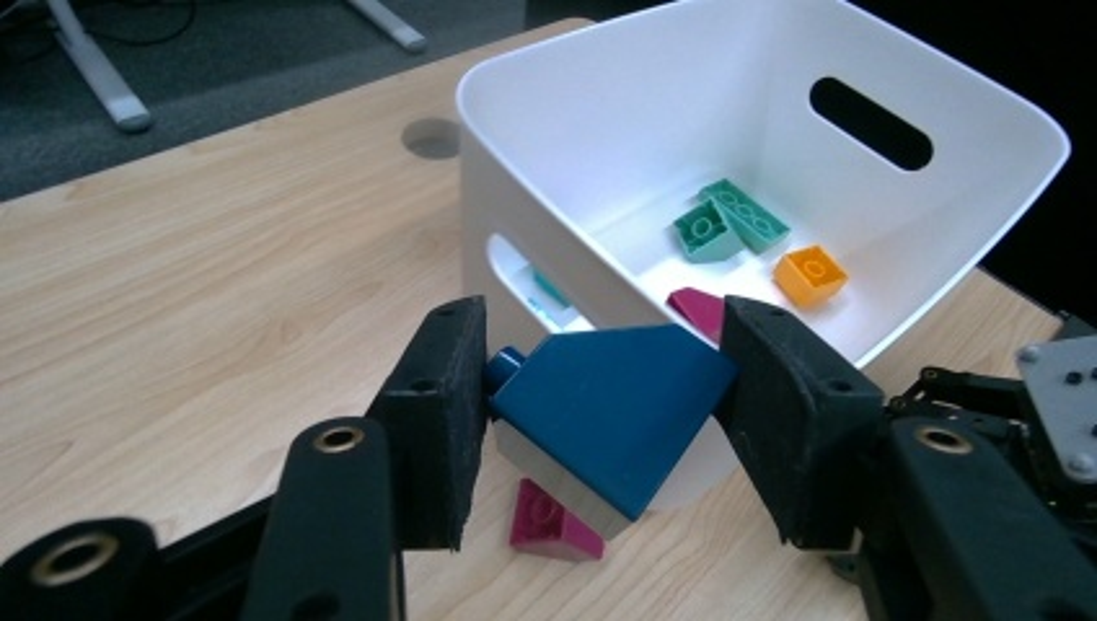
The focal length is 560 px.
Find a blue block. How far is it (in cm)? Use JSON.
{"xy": [611, 394], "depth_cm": 9.1}
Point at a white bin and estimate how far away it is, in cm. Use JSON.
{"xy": [650, 107], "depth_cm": 33.1}
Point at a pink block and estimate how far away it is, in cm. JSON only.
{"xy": [549, 534], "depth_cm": 24.7}
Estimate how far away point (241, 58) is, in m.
1.513
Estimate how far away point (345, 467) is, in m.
0.062
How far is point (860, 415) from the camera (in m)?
0.071
